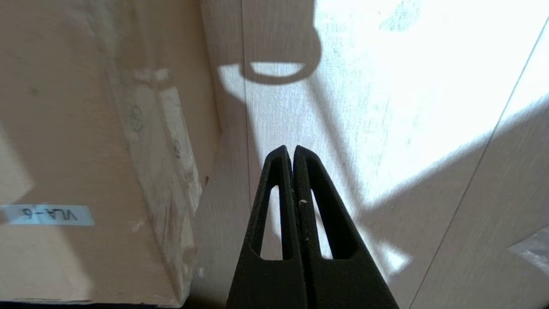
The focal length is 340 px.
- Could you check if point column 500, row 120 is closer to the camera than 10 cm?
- no
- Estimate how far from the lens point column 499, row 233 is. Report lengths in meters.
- 0.340 m
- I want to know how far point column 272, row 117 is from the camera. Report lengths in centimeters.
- 28.0 cm
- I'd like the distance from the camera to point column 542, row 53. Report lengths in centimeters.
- 23.5 cm
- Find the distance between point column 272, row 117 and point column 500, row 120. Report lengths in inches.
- 7.0 in
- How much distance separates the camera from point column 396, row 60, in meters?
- 0.243 m
